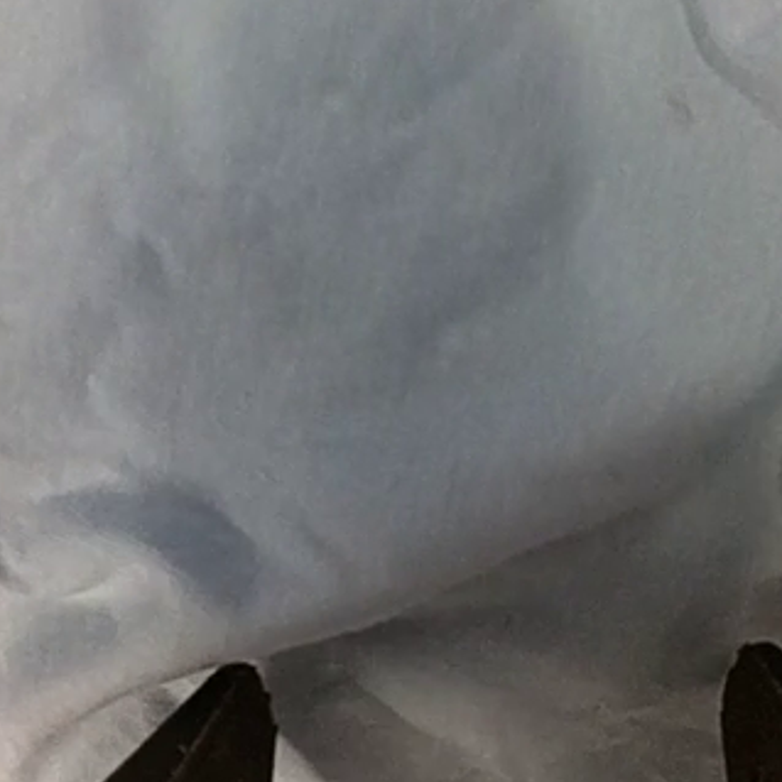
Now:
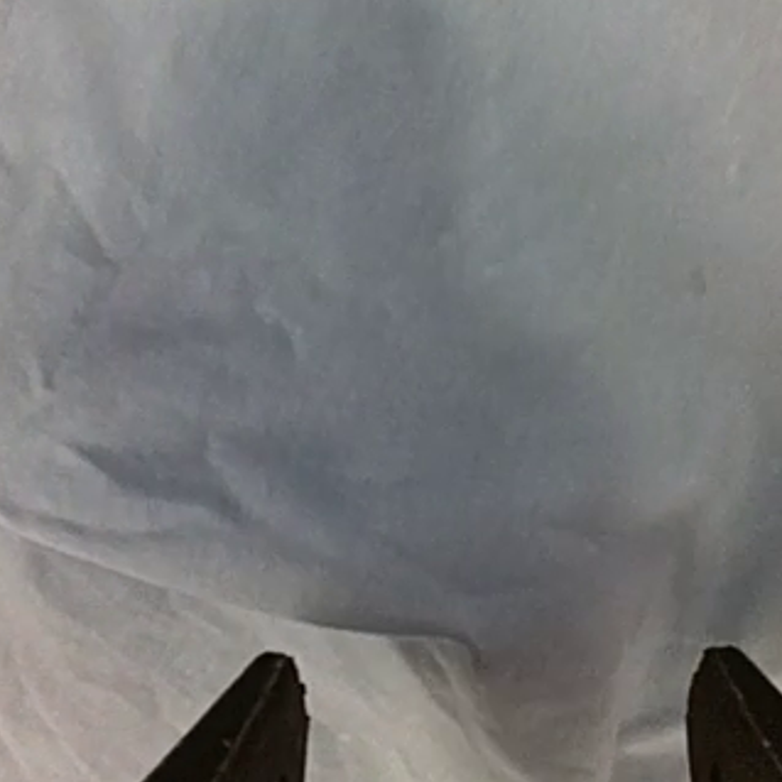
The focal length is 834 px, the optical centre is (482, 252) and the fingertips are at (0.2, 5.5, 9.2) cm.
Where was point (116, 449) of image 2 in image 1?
out of view
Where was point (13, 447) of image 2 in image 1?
out of view
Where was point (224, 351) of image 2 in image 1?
[84, 282]
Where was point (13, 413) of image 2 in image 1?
out of view
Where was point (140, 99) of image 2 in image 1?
out of view
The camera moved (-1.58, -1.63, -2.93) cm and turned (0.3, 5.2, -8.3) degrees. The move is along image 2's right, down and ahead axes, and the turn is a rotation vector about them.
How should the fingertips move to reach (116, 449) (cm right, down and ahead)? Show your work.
Match in image 1: out of view, so can't triangulate
Estimated depth ~ 10.7 cm
Right of the camera ~ -5.1 cm
Down from the camera ~ 2.8 cm
Offset = (right, down, depth) - fingertips = (-5.1, 2.8, 10.7) - (0.2, 5.5, 9.2) = (-5.3, -2.7, 1.5) cm
Between the fingers? no
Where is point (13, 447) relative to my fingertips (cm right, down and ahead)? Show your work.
Match in image 1: out of view, so can't triangulate
Estimated depth ~ 10.5 cm
Right of the camera ~ -6.8 cm
Down from the camera ~ 2.8 cm
Offset = (right, down, depth) - fingertips = (-6.8, 2.8, 10.5) - (0.2, 5.5, 9.2) = (-7.0, -2.7, 1.3) cm
Between the fingers? no
